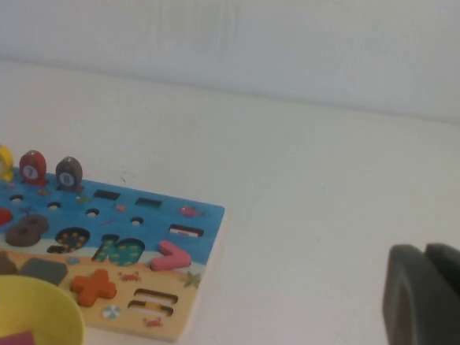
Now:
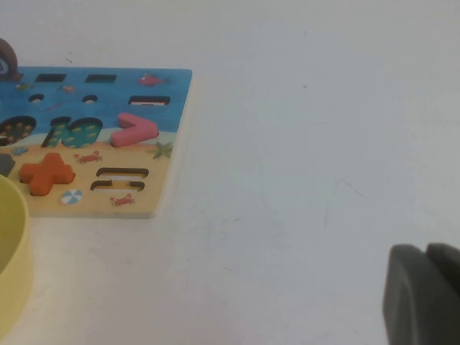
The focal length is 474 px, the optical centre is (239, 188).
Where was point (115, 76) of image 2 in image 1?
[160, 203]
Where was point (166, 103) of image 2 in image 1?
[200, 235]
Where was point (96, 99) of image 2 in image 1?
[142, 222]
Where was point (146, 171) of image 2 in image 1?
[176, 297]
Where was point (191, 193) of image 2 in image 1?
[210, 325]
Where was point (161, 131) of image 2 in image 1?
[192, 262]
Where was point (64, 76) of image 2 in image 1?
[119, 195]
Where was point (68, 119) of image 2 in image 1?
[117, 237]
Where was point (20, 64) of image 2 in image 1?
[82, 178]
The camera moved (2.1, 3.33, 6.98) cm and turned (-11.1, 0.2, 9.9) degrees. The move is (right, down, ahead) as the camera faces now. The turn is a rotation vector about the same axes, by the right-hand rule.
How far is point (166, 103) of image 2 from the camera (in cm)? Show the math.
Same point in image 1: (200, 235)
Lens distortion: small
Without the rotation = (200, 235) rotated by (11.1, -0.2, -9.9) degrees = (199, 149)
Disparity in y = 149 - 103 = 46 px
Pixels from centre = 149 - 188 = -39 px
Depth = (focal length * move down - pixels from centre * move ahead) / disparity = (474 * 3.33 - (-39) * 6.98) / 46 = (1578.42 - (-272.22)) / 46 = 1850.64 / 46 = 40.2 cm
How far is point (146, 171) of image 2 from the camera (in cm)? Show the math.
Same point in image 1: (176, 297)
Lens distortion: small
Without the rotation = (176, 297) rotated by (11.1, -0.2, -9.9) degrees = (187, 213)
Disparity in y = 213 - 171 = 42 px
Pixels from centre = 213 - 188 = 25 px
Depth = (focal length * move down - pixels from centre * move ahead) / disparity = (474 * 3.33 - 25 * 6.98) / 42 = (1578.42 - 174.5) / 42 = 1403.92 / 42 = 33.4 cm
